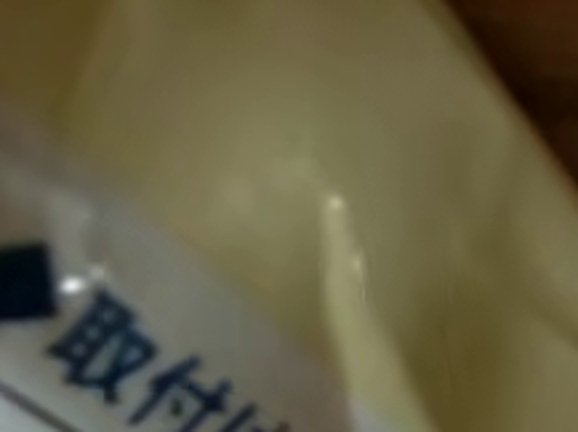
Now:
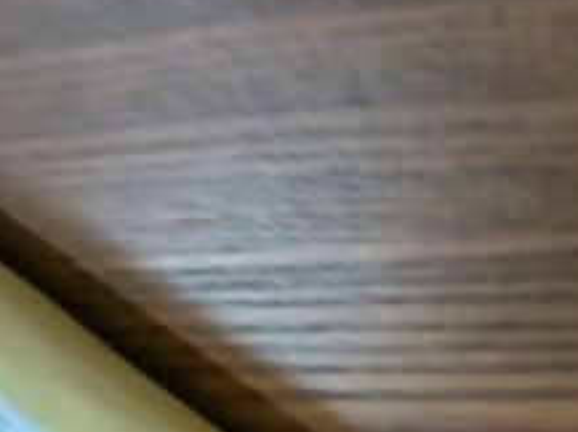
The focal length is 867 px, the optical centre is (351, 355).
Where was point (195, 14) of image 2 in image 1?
out of view
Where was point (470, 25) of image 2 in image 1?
out of view
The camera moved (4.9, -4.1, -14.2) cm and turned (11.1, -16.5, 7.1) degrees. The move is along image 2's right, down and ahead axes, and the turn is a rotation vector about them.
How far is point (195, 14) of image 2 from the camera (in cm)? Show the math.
In image 1: out of view, so can't triangulate
Depth by eye ~ 11.4 cm
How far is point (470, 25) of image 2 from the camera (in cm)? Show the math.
In image 1: out of view, so can't triangulate
Depth by eye ~ 10.4 cm
